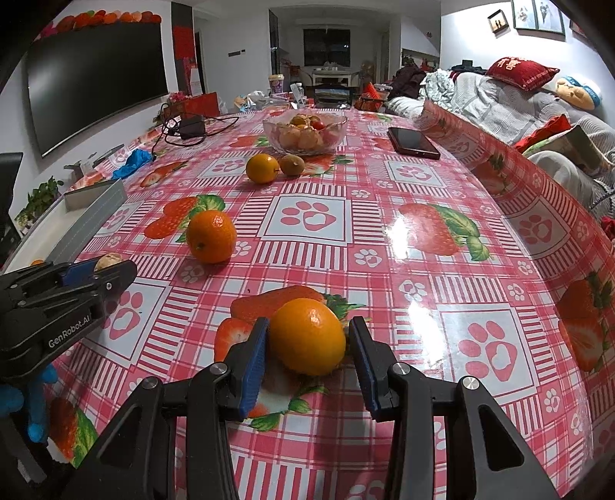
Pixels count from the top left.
Does the round orange-skinned citrus fruit at (307, 337) or the table at (384, 269) sit farther from the camera? Answer in a sentence. Answer: Checking the round orange-skinned citrus fruit at (307, 337) against the table at (384, 269), the farther from the camera turns out to be the table.
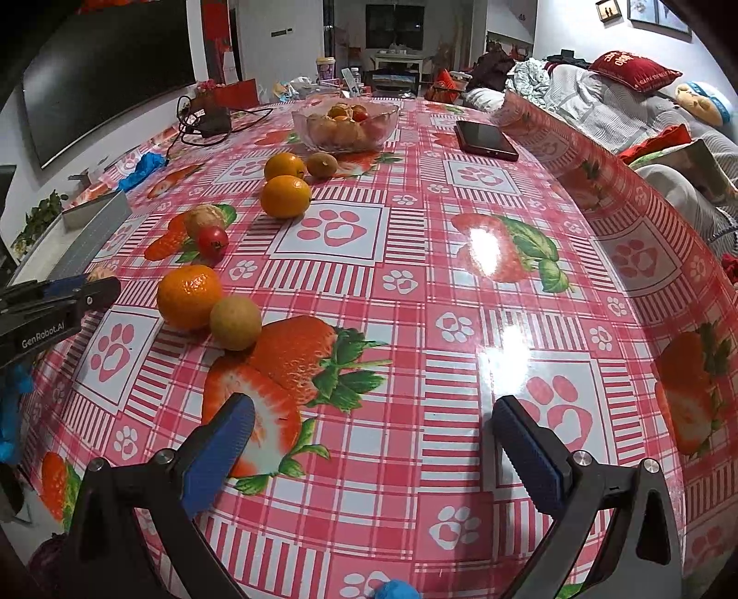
Does the tan fruit at (236, 323) or the dark phone at (484, 138) sit farther from the camera? Answer in a sentence. Answer: Checking the tan fruit at (236, 323) against the dark phone at (484, 138), the farther from the camera turns out to be the dark phone.
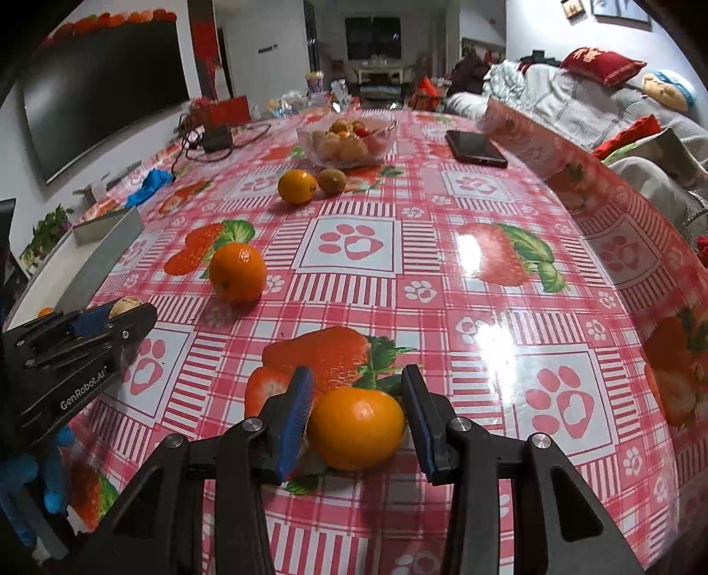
Does point (406, 77) or the orange fruit at (355, 428) sit farther from the camera? Answer in a sentence. Answer: Checking point (406, 77) against the orange fruit at (355, 428), the farther from the camera turns out to be point (406, 77).
